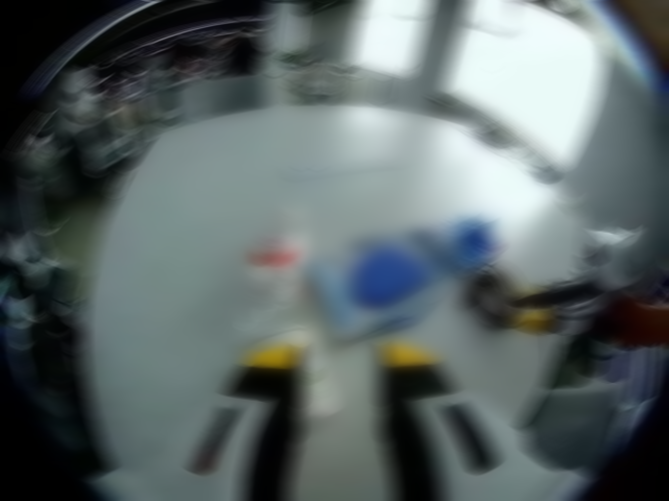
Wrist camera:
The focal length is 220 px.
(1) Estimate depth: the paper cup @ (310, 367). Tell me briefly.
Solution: The paper cup @ (310, 367) sits about 15.5 centimetres away.
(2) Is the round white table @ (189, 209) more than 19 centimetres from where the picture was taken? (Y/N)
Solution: Y
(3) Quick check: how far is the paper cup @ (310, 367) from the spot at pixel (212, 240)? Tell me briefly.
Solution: I'd say 23.7 centimetres.
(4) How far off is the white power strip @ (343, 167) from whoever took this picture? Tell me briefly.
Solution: That's 46.3 centimetres.
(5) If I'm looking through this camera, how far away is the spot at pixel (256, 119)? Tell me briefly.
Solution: It's 63.6 centimetres away.
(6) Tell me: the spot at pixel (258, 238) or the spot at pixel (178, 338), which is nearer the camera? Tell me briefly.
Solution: It looks like the spot at pixel (178, 338) is nearer.
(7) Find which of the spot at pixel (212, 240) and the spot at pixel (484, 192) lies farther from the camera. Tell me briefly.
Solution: The farther one is the spot at pixel (484, 192).
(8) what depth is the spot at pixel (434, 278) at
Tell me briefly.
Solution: 29.0 centimetres.
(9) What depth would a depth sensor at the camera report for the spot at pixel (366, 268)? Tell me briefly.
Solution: Close to 27.9 centimetres.
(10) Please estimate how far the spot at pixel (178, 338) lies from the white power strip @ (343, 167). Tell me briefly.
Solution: Close to 43.9 centimetres.
